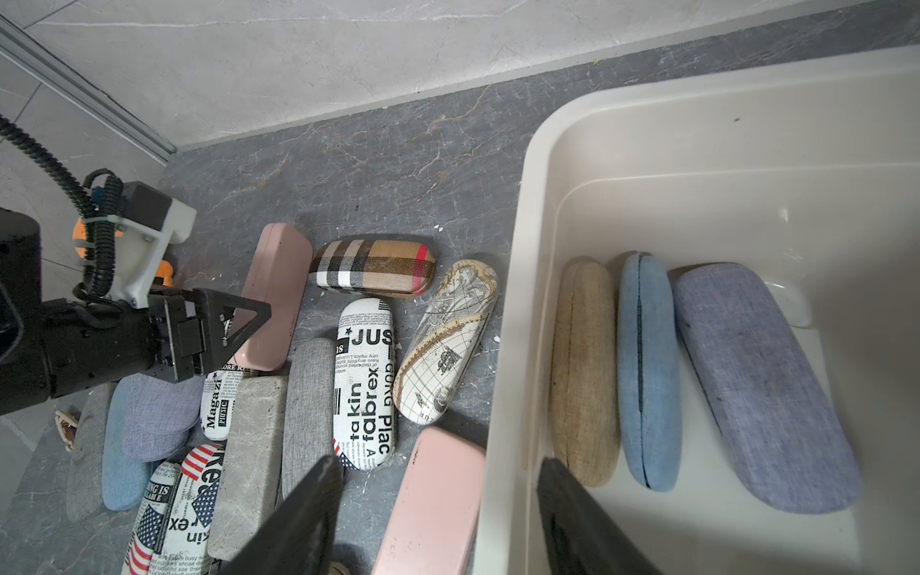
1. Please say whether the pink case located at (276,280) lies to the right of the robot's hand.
no
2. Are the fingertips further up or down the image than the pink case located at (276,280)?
In the image, the fingertips appear further down.
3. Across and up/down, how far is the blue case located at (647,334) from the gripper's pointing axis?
The sideways and vertical offset from the gripper's axis to the blue case located at (647,334) is 14.0 cm right and 3.8 cm down.
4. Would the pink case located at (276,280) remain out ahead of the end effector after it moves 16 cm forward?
yes
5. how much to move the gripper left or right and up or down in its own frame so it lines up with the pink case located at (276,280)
Move the gripper 19.5 cm left and 7.1 cm down.
